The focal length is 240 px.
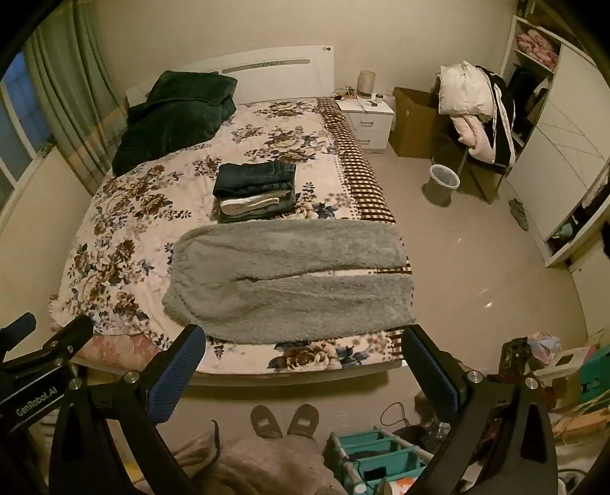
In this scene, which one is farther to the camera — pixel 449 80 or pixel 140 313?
pixel 449 80

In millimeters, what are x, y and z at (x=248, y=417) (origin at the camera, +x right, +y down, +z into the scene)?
(-300, 869, 1019)

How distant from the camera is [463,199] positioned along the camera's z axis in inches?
71.17

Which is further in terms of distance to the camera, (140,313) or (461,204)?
(461,204)

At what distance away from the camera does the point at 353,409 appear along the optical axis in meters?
1.07

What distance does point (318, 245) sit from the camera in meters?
0.87

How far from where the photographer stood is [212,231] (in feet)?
2.91

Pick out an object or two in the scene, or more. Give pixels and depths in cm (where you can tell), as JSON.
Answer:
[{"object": "teal rack", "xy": [376, 457]}, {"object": "clothes-draped chair", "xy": [477, 110], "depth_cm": 122.2}, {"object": "nightstand", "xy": [368, 115], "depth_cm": 174.9}, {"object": "bin", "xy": [442, 182], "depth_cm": 168.8}]

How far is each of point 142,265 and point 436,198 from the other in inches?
81.55

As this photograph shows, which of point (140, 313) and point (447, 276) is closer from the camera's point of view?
point (140, 313)

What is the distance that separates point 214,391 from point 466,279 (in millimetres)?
1779

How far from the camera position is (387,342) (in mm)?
679

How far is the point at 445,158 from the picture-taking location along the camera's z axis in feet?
6.44

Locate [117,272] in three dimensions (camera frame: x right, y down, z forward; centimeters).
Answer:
(-79.8, 6.7, 77.0)

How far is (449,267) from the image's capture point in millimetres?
1420

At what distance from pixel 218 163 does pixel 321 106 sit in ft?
3.46

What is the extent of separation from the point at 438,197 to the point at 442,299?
2.956 ft

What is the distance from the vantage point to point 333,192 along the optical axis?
3.371 ft
